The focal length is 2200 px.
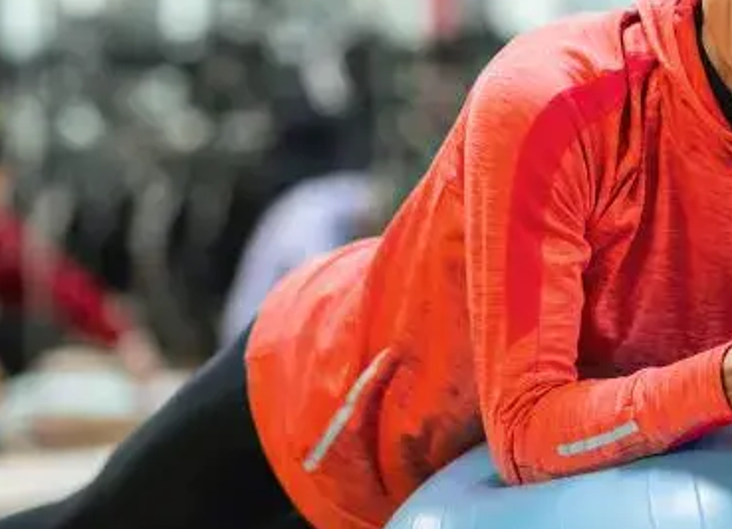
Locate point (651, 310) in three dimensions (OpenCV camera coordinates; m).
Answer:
(0.26, 0.04, 1.98)

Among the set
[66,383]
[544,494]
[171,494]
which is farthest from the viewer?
[66,383]

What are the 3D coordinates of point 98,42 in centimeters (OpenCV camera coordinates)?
(-88, -73, 720)

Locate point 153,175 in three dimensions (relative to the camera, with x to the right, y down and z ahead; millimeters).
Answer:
(-707, -298, 7347)

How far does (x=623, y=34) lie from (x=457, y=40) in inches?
216

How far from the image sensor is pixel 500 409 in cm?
186

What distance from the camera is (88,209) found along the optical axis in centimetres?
720

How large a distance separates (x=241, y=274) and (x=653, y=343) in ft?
17.2

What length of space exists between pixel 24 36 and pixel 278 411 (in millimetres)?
5028

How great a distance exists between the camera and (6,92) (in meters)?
6.90

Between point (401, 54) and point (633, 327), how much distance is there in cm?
578

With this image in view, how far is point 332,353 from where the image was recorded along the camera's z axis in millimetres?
2079

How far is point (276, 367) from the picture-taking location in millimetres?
2130

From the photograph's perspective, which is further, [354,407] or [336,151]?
[336,151]

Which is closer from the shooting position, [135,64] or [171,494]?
[171,494]

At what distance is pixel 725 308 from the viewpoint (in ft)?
6.57

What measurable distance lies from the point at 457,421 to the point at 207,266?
5.29 meters

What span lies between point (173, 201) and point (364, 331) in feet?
17.6

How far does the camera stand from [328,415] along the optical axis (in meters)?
2.07

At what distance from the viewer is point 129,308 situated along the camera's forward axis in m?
7.35

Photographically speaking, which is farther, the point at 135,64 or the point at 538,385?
the point at 135,64

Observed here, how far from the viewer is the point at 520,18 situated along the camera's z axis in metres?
8.22

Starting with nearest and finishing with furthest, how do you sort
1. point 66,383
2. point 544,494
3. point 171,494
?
1. point 544,494
2. point 171,494
3. point 66,383
